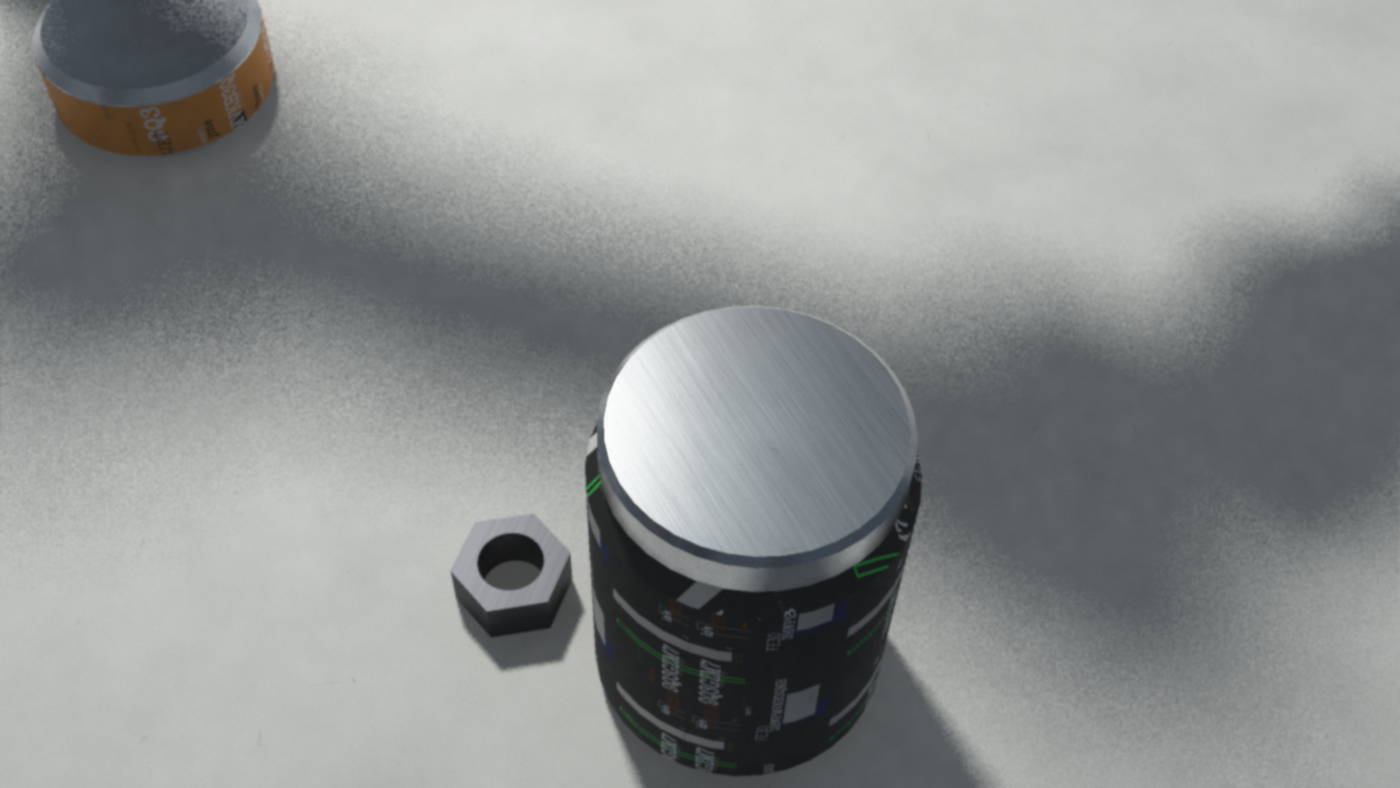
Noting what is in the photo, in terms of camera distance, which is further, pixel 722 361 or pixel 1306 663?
pixel 1306 663

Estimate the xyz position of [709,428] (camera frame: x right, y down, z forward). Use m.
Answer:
(0.002, 0.009, 0.403)

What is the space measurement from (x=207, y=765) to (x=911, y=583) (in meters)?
0.221

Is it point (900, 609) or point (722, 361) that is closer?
point (722, 361)

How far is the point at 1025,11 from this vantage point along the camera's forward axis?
683mm

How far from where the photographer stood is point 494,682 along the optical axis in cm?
49.2

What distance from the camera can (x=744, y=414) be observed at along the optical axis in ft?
1.331

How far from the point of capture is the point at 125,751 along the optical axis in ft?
1.560

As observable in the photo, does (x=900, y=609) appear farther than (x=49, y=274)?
No

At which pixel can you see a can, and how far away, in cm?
[154, 71], 59.8 cm

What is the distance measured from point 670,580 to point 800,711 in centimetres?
7.0

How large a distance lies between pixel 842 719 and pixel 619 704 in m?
0.065

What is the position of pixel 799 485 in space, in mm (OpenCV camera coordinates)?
(24, 22, 393)

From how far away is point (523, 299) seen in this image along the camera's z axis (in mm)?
582

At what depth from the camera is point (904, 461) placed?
39.8 cm

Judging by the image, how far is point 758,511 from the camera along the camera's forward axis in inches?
15.30

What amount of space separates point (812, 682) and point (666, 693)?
4.0cm

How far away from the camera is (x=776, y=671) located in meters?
0.417
